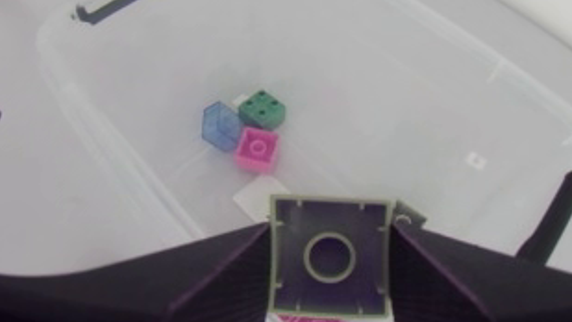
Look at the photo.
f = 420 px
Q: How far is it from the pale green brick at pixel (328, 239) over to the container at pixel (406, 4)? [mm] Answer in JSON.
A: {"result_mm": 173}
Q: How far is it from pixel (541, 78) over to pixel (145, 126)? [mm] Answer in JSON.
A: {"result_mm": 440}
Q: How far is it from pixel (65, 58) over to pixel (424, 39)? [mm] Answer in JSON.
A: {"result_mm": 223}
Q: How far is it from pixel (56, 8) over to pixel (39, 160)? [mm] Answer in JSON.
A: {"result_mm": 248}
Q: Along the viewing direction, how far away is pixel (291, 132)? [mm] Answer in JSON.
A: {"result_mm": 389}
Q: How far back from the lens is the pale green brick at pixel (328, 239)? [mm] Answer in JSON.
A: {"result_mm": 111}
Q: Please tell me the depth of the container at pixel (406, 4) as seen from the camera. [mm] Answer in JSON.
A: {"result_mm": 229}
